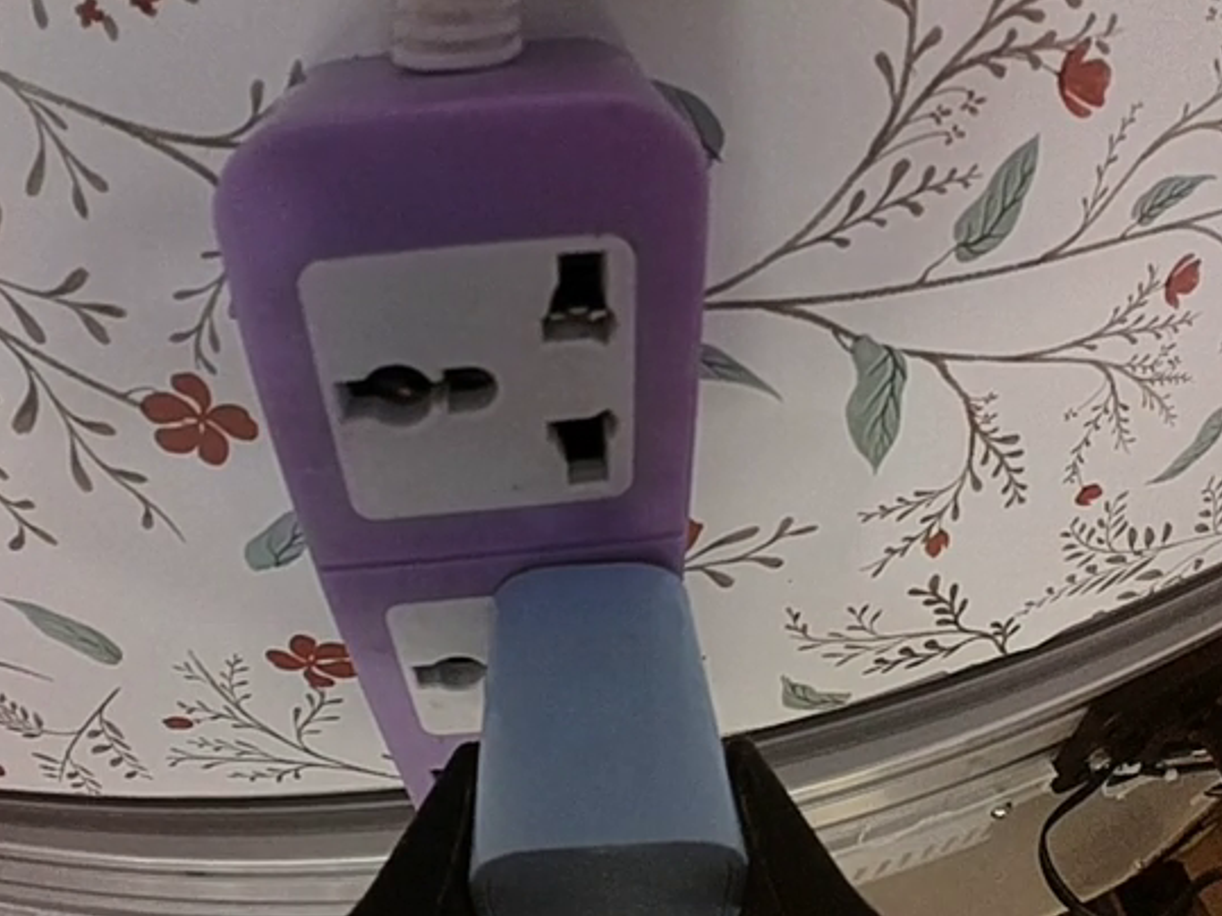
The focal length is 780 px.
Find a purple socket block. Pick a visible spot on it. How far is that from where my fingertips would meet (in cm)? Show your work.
Where the fingertips would meet: at (606, 775), depth ≈ 9.3 cm
Purple socket block: at (375, 159), depth ≈ 6.8 cm
Ahead = object depth − fingertip depth = 6.8 − 9.3 = -2.5 cm
Right of the fingertips ≈ -2.2 cm
Down from the fingertips ≈ -7.3 cm
Distance = √(ahead² + right² + down²) = √((-2.5)² + (-2.2)² + (-7.3)²) = 8.0 cm
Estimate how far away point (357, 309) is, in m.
0.075
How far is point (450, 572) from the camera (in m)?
0.096
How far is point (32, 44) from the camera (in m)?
0.078
